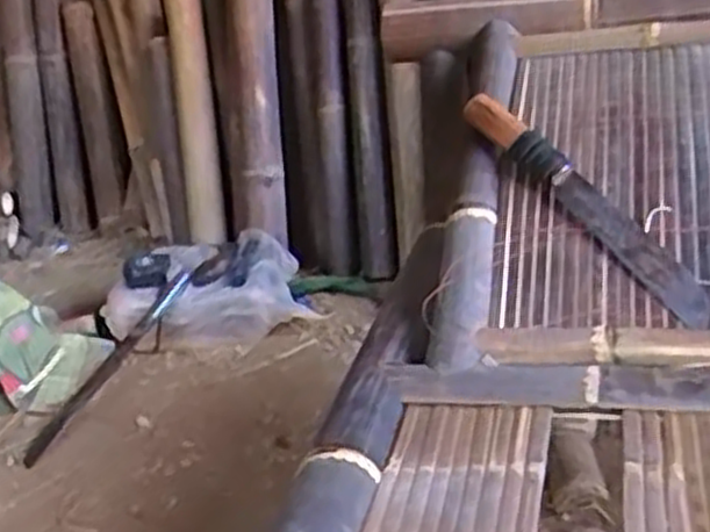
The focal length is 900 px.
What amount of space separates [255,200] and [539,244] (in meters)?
1.026

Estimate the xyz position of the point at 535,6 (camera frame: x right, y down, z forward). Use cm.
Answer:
(21.9, -31.6, 109.2)

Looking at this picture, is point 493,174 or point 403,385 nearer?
point 403,385

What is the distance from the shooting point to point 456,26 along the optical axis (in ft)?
3.609

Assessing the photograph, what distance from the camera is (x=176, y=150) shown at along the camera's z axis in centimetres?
190.3

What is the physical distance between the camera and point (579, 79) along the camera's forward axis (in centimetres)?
101.2

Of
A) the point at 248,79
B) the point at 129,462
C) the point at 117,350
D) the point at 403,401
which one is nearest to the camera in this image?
the point at 403,401

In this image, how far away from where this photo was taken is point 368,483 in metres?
0.708

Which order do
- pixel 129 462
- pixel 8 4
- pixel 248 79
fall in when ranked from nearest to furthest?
pixel 129 462 < pixel 248 79 < pixel 8 4

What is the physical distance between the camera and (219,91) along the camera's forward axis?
6.151ft

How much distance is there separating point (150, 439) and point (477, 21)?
79.0 centimetres

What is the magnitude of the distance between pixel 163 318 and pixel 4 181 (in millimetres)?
941

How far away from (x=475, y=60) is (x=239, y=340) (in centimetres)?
75.9

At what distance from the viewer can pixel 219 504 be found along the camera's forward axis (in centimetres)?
122.6

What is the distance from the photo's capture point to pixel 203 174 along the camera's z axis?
1.890m

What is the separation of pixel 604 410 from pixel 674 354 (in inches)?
3.53

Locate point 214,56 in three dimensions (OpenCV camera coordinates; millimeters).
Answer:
(-291, -434, 1871)

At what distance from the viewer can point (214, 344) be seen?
1638mm

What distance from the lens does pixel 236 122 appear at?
1.850m

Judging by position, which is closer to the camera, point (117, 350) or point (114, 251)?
point (117, 350)

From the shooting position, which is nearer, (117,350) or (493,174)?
(493,174)

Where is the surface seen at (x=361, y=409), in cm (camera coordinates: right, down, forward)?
(0.6, 12.5, 78.4)

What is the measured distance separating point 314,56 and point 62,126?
0.743 meters
